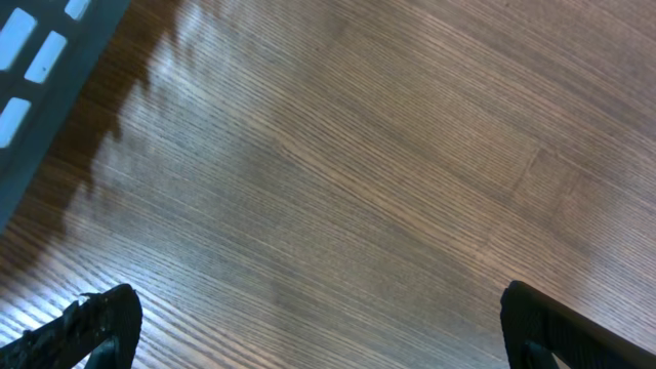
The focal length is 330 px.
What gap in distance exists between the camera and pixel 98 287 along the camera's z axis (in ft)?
0.703

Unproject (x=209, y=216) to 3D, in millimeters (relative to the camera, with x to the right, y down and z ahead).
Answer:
(-79, 21, 220)

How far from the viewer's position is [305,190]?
0.226 meters

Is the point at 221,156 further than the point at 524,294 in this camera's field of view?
Yes

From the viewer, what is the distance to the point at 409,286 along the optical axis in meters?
0.233

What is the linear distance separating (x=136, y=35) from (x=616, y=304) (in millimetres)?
391

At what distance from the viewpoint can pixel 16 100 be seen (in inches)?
6.17

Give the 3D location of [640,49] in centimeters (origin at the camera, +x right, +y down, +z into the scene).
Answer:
(23.4, -10.2, 24.8)

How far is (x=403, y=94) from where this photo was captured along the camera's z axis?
23.2 cm

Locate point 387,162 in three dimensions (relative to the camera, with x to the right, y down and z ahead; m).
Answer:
(0.041, -0.016, 0.231)

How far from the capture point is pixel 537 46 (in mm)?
241

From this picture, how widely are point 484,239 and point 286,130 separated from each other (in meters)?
0.159

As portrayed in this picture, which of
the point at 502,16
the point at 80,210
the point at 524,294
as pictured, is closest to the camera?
the point at 524,294

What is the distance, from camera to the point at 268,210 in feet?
0.733

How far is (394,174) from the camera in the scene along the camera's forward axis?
23.1 centimetres

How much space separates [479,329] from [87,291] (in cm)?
26.8

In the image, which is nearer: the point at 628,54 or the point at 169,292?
the point at 169,292

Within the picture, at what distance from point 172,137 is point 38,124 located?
6.8 centimetres

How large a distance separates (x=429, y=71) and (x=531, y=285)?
0.563 feet

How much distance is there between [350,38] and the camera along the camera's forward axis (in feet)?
0.749

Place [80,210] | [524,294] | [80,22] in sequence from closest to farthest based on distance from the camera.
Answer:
[524,294]
[80,22]
[80,210]

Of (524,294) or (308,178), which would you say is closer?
(524,294)
